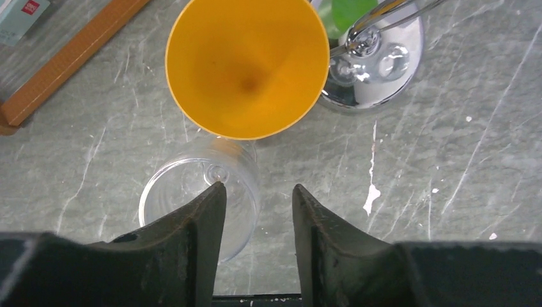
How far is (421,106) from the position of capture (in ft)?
1.053

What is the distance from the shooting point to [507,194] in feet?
1.136

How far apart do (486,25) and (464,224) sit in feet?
0.784

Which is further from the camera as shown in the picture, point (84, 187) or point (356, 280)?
point (84, 187)

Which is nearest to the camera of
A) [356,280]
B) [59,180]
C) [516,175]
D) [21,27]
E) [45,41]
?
[356,280]

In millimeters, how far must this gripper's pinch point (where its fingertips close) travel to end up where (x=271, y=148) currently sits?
166

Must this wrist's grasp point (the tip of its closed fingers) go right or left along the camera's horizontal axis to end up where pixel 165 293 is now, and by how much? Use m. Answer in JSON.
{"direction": "left", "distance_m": 0.018}

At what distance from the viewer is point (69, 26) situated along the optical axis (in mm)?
275

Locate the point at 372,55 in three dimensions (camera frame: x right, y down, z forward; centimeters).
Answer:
(10.8, -10.4, 28.8)

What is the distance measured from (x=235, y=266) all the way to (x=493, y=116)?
361 mm

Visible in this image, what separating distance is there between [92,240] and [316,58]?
31.7 cm

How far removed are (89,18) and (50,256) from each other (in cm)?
32.6

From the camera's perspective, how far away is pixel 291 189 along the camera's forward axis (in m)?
0.322

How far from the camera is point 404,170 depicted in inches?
13.01

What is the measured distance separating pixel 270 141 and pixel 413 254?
0.281m

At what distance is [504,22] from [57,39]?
48.9 cm

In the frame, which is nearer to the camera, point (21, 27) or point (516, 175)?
point (21, 27)

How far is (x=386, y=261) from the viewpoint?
1.40 inches

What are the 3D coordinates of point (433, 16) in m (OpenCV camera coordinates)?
(0.184, -0.156, 0.308)

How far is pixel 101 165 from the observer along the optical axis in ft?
0.987

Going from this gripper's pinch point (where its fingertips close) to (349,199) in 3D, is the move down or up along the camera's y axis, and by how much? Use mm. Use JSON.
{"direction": "down", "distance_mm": 36}

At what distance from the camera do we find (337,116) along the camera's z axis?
1.031 feet

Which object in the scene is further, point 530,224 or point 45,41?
point 530,224

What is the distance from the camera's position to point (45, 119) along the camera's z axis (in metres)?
0.289

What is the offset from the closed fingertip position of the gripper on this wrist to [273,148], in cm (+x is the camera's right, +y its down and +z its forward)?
(1.0, -2.5, 16.5)

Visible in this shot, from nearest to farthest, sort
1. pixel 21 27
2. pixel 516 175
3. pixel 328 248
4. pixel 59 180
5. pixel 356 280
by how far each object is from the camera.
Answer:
pixel 356 280 < pixel 328 248 < pixel 21 27 < pixel 59 180 < pixel 516 175

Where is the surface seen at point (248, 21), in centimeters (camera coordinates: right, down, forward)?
(-1.3, -8.0, 16.3)
